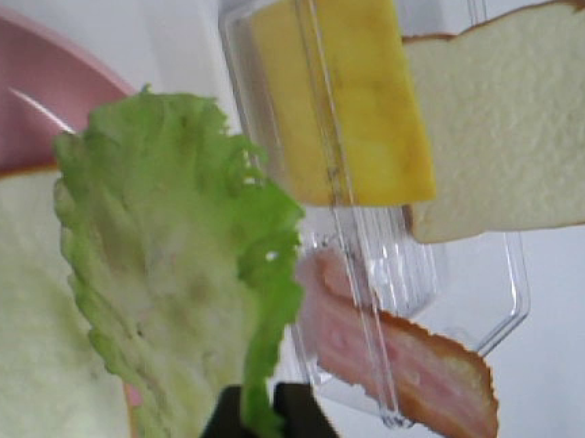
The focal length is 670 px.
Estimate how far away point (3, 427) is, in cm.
17.7
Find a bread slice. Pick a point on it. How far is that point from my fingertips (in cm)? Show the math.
Where the fingertips would meet: at (259, 432), depth ~ 12.1 cm
Bread slice: at (558, 107), depth ~ 29.7 cm
Ahead = object depth - fingertip depth = 29.7 - 12.1 = 17.6 cm
Right of the fingertips ~ 13.2 cm
Down from the fingertips ~ -9.8 cm
Distance = sqrt(ahead**2 + right**2 + down**2) = sqrt(17.6**2 + 13.2**2 + (-9.8)**2) = 24.1 cm
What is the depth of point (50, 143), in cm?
20.3
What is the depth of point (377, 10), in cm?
21.7
